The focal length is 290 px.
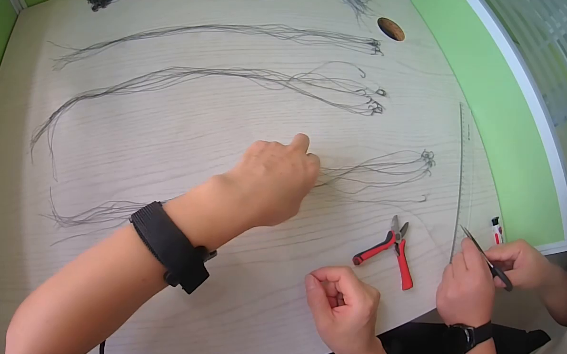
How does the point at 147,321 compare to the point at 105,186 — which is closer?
the point at 147,321

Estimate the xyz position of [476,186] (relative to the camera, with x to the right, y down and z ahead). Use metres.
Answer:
(0.333, 0.010, 0.421)

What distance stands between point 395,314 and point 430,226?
13.0cm

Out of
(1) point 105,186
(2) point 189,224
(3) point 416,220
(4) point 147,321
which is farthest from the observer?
(3) point 416,220

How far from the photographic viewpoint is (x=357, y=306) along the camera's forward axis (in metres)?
0.248

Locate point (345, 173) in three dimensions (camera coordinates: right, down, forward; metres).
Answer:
(0.077, -0.005, 0.354)

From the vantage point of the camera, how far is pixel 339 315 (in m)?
0.258

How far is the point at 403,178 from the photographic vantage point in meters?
0.378

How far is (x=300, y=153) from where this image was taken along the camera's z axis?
0.847 feet

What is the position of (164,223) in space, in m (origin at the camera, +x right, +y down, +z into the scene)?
(-0.076, 0.029, 0.175)

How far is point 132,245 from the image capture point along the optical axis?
164 millimetres

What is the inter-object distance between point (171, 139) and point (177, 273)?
17.6cm

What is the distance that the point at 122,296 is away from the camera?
150 millimetres

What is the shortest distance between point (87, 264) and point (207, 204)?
93 millimetres

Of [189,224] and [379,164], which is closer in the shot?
[189,224]

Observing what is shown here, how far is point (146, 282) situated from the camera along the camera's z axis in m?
0.163

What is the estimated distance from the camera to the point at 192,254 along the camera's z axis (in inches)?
7.23

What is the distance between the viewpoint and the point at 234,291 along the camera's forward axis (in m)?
0.279

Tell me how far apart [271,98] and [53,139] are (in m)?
0.274

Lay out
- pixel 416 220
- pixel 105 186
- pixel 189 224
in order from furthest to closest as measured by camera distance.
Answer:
pixel 416 220 → pixel 105 186 → pixel 189 224

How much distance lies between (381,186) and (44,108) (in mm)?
448

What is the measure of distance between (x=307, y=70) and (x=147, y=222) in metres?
0.302
